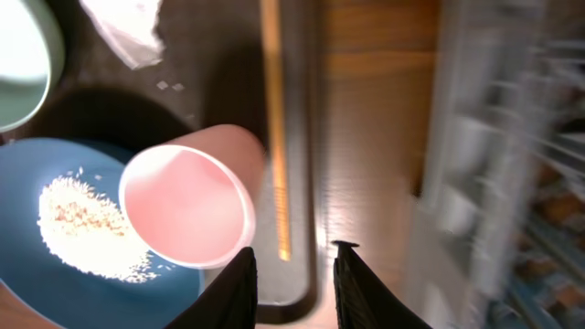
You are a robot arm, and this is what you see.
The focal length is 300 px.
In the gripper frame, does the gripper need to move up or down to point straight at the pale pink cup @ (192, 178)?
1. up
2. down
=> 2.
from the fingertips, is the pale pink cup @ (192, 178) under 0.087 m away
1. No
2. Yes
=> 1.
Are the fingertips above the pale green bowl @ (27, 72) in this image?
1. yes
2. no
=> 2.
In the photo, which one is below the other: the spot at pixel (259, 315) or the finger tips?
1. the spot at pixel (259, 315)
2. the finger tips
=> 1.
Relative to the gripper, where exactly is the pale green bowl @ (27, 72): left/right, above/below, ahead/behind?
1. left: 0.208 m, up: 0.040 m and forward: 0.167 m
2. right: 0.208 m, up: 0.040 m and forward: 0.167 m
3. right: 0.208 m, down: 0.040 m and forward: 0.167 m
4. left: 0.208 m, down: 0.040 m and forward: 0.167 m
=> 1.
